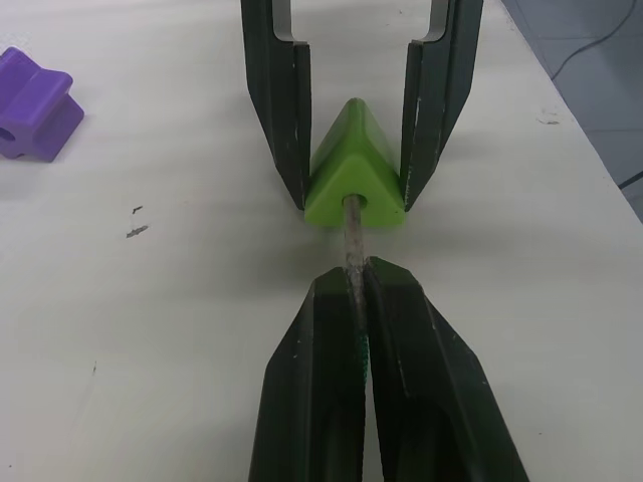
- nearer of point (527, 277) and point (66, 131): Point (527, 277).
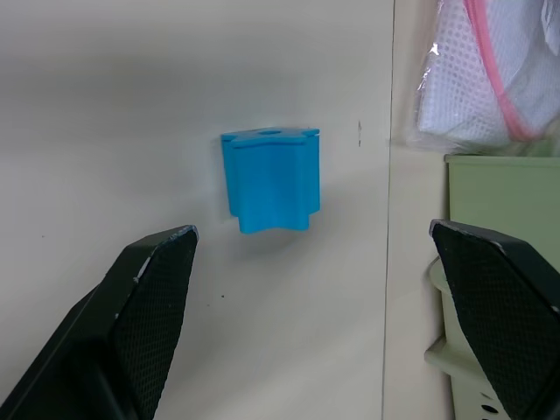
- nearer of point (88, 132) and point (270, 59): Point (88, 132).
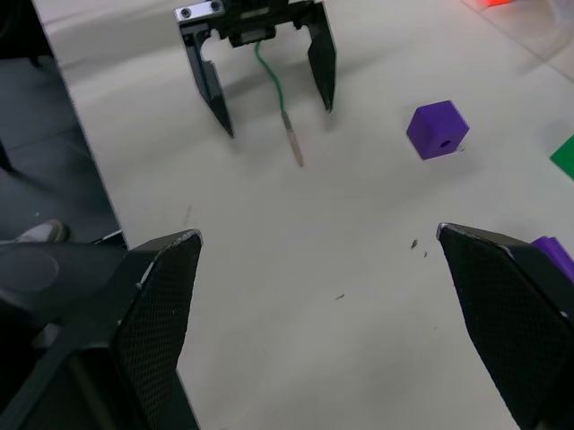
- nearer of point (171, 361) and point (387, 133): Point (171, 361).
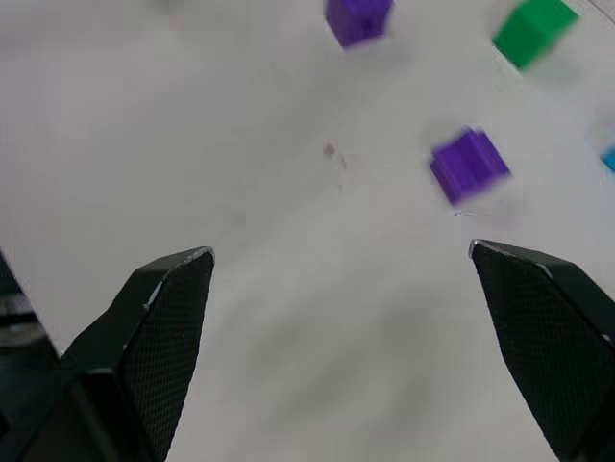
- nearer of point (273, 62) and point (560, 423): Point (560, 423).
